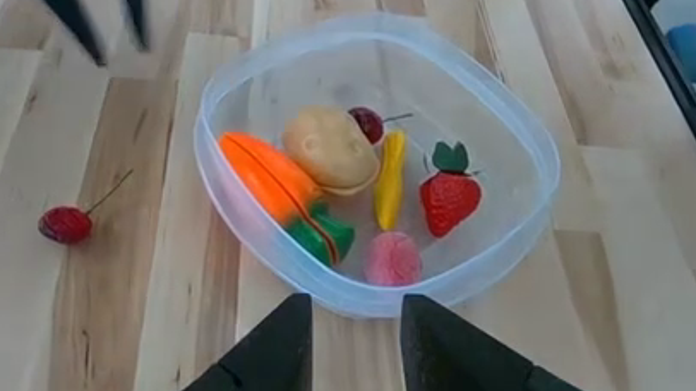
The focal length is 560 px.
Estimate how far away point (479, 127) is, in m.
0.360
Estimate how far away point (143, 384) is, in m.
0.252
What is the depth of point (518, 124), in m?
0.346
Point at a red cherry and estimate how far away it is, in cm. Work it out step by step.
Location: (66, 223)
Edge pixels: (40, 225), (91, 225)
Size in the image = 91 − 40 = 51 px
Real size ≈ 2.4 cm
Depth = focal length × real size / size in the image = 560 × 2.4 / 51 = 26.4 cm
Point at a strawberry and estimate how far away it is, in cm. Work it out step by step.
Location: (451, 192)
Edge pixels: (420, 195), (474, 181)
Size in the image = √((474 − 420)² + (195 − 181)²) = 56 px
Real size ≈ 3.1 cm
Depth = focal length × real size / size in the image = 560 × 3.1 / 56 = 31.0 cm
